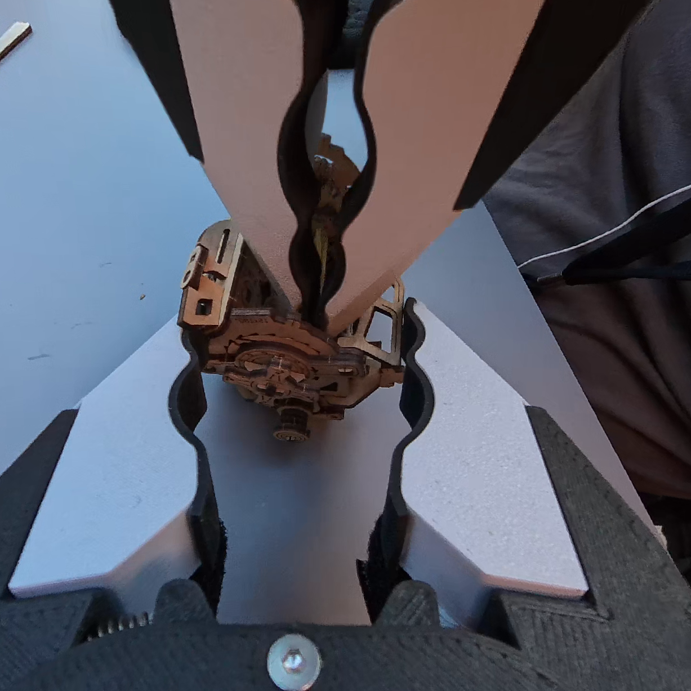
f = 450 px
Need depth of pixel (620, 173) from the camera. I need it in mm. 278 mm
Would you say the small brown wooden model @ (282, 361) sits under 63 mm away from the camera? (yes/no) No
Give the depth of the grey table @ (13, 273) relative to the camera. I need it in mm. 184 mm
Which is closer to where the photo was taken from, pixel (215, 224) or pixel (96, 493)? Pixel (96, 493)
Order pixel (42, 389) and pixel (436, 461) by distance to the camera: which is closest? Pixel (436, 461)
How far from the camera would you say pixel (339, 155) is? I need it in mm. 150 mm
What is the distance between the small brown wooden model @ (282, 361) and the grey table @ (13, 273), measured point to point? I need it in mm. 143 mm
